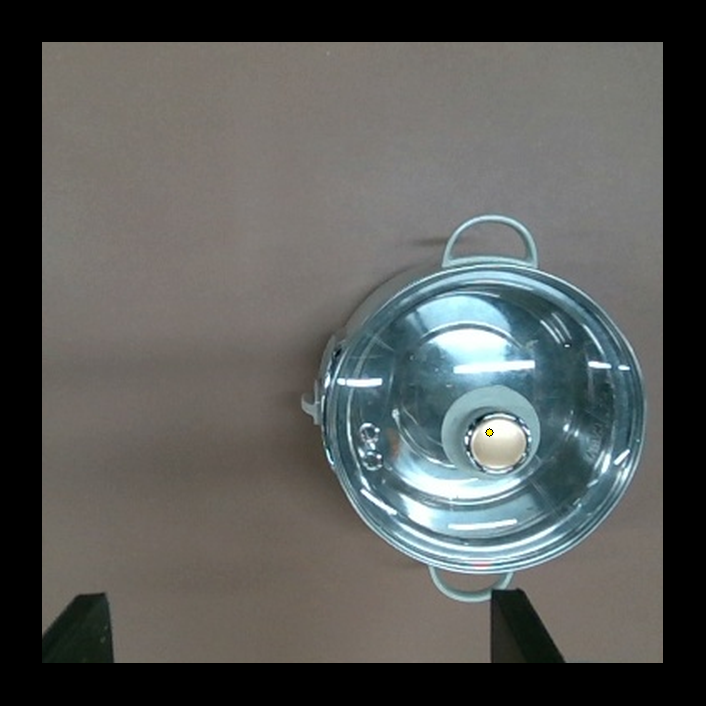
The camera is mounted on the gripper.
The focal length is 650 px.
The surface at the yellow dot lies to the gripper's right.
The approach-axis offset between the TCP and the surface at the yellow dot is 0.273 metres.
